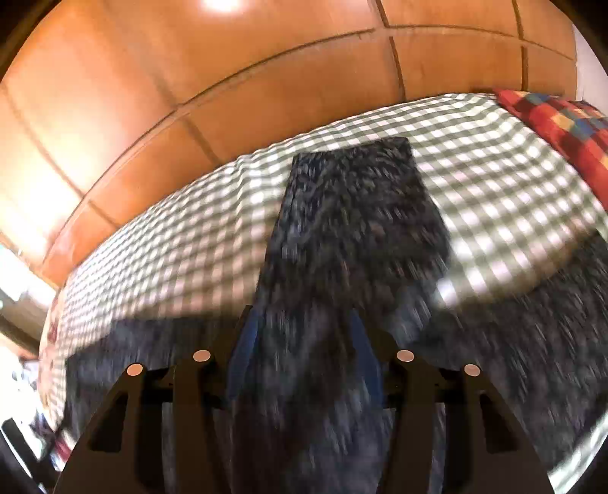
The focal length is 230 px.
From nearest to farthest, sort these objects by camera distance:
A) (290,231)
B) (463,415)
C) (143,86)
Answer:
(463,415) → (290,231) → (143,86)

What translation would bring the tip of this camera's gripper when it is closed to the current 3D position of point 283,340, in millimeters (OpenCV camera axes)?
(-16, 29, 36)

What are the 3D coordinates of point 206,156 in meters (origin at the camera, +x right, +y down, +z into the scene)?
(-0.199, -0.197, 0.423)

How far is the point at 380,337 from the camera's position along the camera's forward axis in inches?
3.46

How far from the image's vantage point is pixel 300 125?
0.40 m

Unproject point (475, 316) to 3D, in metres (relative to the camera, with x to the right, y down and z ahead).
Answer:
(0.123, 0.046, 0.130)

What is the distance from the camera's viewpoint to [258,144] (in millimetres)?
418

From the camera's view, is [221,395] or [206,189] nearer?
[221,395]

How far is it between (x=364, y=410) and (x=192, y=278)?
227 millimetres

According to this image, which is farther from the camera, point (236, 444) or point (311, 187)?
point (311, 187)

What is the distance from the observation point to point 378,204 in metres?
0.22

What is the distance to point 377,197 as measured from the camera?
0.730 feet

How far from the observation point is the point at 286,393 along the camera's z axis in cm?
14.2

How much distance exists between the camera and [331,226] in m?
0.22

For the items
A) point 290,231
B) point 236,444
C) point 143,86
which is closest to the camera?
point 236,444

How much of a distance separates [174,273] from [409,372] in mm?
289

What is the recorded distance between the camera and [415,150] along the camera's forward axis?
251 mm

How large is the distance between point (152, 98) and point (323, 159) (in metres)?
0.35

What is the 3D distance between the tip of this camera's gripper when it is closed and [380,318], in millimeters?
60

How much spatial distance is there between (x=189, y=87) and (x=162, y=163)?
182 millimetres

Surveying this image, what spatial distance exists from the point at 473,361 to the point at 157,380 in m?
0.17

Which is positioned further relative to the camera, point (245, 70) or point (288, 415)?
point (245, 70)

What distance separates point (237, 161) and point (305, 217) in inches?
8.41

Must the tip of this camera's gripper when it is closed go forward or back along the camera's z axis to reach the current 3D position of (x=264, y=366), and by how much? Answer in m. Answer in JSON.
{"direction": "forward", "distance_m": 0.028}

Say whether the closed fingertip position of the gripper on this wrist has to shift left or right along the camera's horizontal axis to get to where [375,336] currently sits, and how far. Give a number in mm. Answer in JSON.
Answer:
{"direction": "right", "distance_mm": 29}

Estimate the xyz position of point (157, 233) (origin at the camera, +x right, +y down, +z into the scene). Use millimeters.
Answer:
(-257, -33, 353)

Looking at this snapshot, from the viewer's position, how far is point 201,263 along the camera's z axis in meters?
0.26
